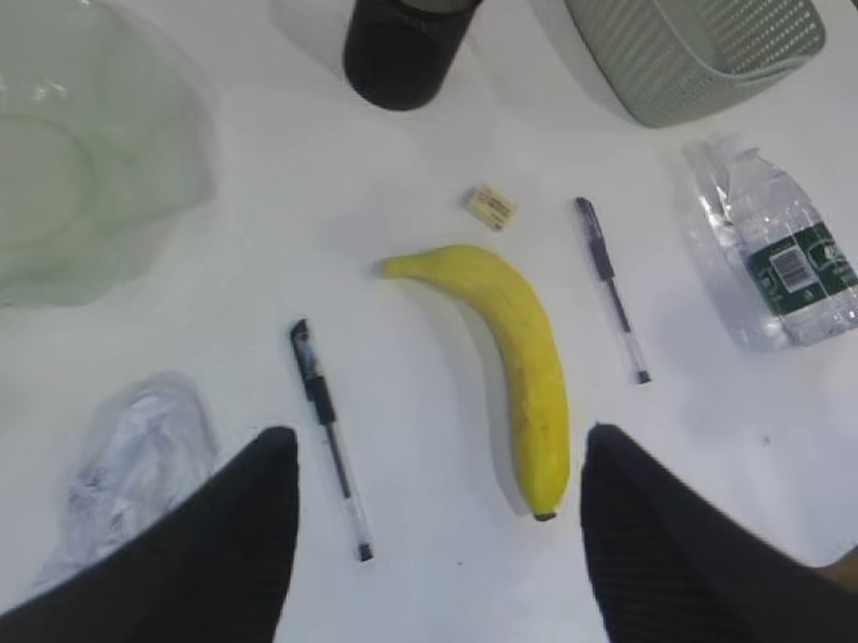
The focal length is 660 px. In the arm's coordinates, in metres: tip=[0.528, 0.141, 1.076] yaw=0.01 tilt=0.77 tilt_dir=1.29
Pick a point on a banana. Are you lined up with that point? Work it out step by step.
Banana: pixel (516, 348)
Spot straight below the gripper: (297, 527)
Offset right in the image ≈ 0.131 m
Offset up in the image ≈ 0.113 m
Image right, in the arm's axes = (cos(yaw), sin(yaw)) = (cos(0.01), sin(0.01)) = (1.000, 0.010)
Image up, in the arm's axes = (-sin(yaw), cos(yaw)) = (-0.010, 1.000)
Move = offset right · image right + offset up · image up = 0.131 · (1.000, 0.010) + 0.113 · (-0.010, 1.000) = (0.130, 0.114) m
Goal = tip + move = (0.528, 0.141) + (0.130, 0.114) = (0.658, 0.255) m
Length of the move = √(0.130² + 0.114²) = 0.173 m
Lined up (within 0.02 m)? 0.173 ≥ 0.02, so no
